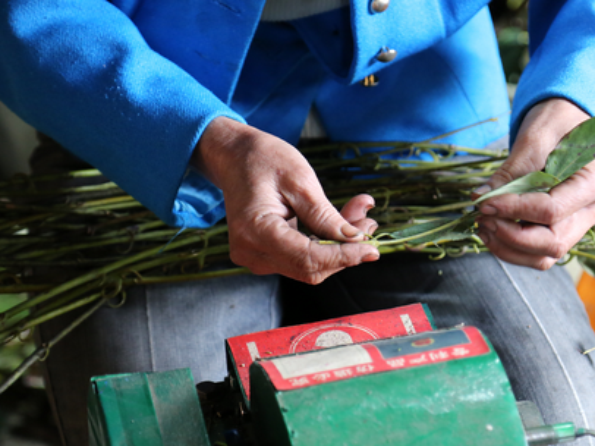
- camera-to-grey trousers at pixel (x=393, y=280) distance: 1.110 m.
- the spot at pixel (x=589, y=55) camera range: 1.027 m.
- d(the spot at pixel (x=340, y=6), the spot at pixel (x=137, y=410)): 0.459 m.
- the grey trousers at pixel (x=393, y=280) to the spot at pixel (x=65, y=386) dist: 0.313 m.
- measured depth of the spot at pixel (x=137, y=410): 0.718 m.
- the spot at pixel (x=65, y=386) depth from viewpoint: 1.051 m.
